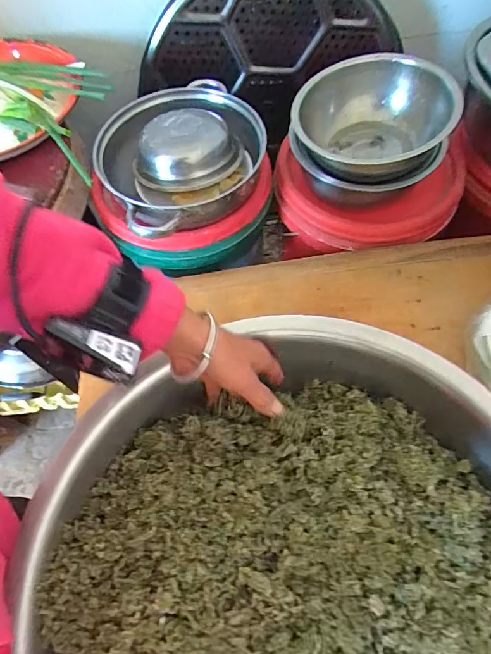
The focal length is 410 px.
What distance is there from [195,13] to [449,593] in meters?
0.926

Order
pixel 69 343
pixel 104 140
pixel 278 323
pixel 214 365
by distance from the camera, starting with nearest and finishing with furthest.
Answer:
pixel 69 343 → pixel 214 365 → pixel 278 323 → pixel 104 140

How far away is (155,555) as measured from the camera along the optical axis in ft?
1.166

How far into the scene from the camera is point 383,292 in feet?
1.963

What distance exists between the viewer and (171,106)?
2.205ft

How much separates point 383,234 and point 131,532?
534mm

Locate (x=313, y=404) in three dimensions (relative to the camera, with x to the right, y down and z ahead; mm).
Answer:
(78, 89, 473)

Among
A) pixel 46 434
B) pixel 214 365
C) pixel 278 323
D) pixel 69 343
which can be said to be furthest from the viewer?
pixel 46 434

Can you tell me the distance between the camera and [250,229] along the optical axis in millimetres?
679

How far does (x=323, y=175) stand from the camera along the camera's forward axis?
594mm

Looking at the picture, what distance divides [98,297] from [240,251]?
1.419 ft

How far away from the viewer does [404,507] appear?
377 mm

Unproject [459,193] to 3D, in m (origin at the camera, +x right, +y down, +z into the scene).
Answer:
(0.337, -0.209, 0.648)

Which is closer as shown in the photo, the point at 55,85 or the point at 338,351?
the point at 338,351

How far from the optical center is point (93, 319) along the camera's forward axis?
1.023ft

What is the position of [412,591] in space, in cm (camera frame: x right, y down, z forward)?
(13.8, 22.0, 34.2)

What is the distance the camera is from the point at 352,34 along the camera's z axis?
781 mm

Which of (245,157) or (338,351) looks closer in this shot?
(338,351)

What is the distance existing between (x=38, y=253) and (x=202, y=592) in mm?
300

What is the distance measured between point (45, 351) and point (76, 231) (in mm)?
92

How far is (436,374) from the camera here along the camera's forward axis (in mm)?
403

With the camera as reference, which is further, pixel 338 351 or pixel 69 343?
pixel 338 351

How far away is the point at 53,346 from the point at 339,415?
0.928ft
